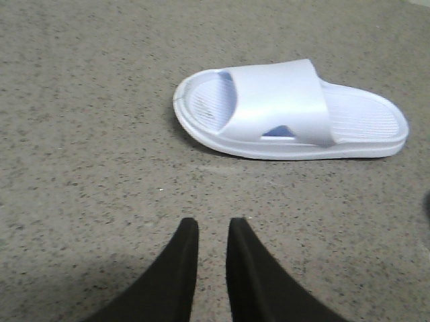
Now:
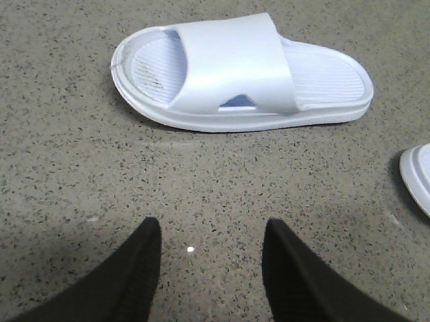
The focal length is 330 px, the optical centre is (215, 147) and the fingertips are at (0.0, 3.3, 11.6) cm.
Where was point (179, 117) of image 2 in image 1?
[226, 143]
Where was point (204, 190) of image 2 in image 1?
[244, 208]
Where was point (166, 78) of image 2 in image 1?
[217, 111]
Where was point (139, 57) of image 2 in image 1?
[197, 93]
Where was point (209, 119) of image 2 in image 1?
[252, 146]
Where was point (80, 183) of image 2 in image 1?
[141, 193]
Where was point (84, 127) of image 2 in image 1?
[148, 148]
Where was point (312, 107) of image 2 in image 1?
[348, 141]
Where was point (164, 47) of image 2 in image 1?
[217, 86]
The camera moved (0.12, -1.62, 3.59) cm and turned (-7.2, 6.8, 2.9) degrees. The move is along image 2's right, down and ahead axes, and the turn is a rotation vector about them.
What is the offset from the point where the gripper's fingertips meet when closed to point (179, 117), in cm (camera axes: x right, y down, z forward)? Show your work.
Match in image 1: (226, 143)
Lens distortion: small
With the camera's turn undone = (226, 143) rotated by (7.2, -6.8, -2.9) degrees = (185, 102)
Disparity in y = 102 - 117 = -15 px
Pixels from centre = 102 - 147 = -45 px
Depth = (focal length * move down - pixels from centre * move ahead) / disparity = (330 * (-1.62) - (-45) * 3.59) / (-15) = (-534.6 - (-161.55)) / (-15) = -373.05 / (-15) = 24.9 cm
Right of the camera = (x - centre x) * depth / focal length = (179 - 215) * 24.9 / 330 = -2.7 cm
Down from the camera = (y - centre y) * depth / focal length = (117 - 147) * 24.9 / 330 = -2.3 cm
From the fingertips = (right, down, depth) - fingertips = (-2.7, -2.3, 24.9) - (0.0, 3.3, 11.6) = (-2.7, -5.6, 13.3) cm
Between the fingers? no
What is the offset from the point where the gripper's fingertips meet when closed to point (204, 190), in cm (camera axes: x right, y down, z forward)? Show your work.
Match in image 1: (244, 208)
Lens distortion: small
With the camera's turn undone = (244, 208) rotated by (7.2, -6.8, -2.9) degrees = (207, 165)
Disparity in y = 165 - 190 = -25 px
Pixels from centre = 165 - 147 = 18 px
Depth = (focal length * move down - pixels from centre * move ahead) / disparity = (330 * (-1.62) - 18 * 3.59) / (-25) = (-534.6 - 64.62) / (-25) = -599.22 / (-25) = 24.0 cm
Right of the camera = (x - centre x) * depth / focal length = (204 - 215) * 24.0 / 330 = -0.8 cm
Down from the camera = (y - centre y) * depth / focal length = (190 - 147) * 24.0 / 330 = 3.1 cm
From the fingertips = (right, down, depth) - fingertips = (-0.8, 3.1, 24.0) - (0.0, 3.3, 11.6) = (-0.8, -0.2, 12.4) cm
Between the fingers? no
